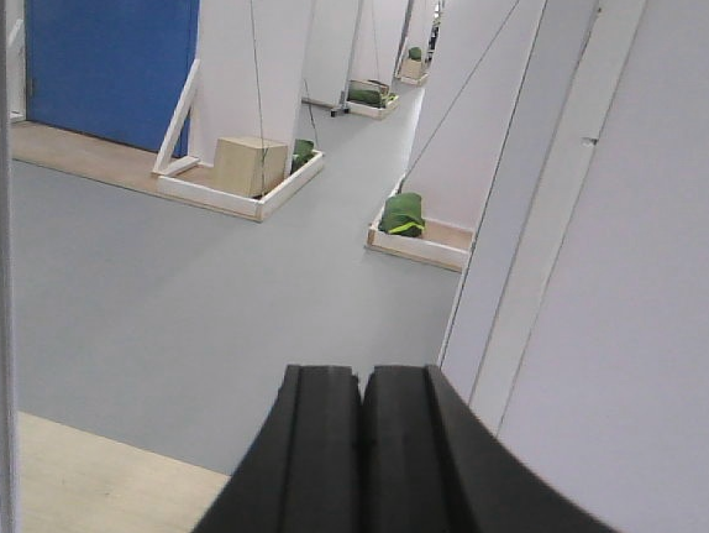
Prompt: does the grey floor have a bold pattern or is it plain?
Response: it's plain grey with no bold pattern.

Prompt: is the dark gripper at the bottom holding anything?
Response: no, it looks empty with nothing between its fingers.

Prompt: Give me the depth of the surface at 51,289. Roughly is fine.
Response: 7ft

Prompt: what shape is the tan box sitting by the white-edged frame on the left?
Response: boxy, like a cube

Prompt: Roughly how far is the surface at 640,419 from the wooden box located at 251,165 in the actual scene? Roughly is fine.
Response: 8ft

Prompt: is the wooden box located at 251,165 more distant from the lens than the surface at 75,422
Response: Yes

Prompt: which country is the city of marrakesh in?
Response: marrakesh is in morocco.

